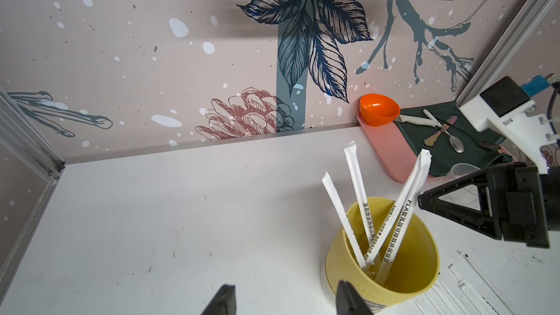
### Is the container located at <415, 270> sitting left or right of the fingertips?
right

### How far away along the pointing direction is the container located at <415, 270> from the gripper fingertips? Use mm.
133

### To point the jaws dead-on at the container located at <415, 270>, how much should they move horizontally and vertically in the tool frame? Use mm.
right 169 / down 150

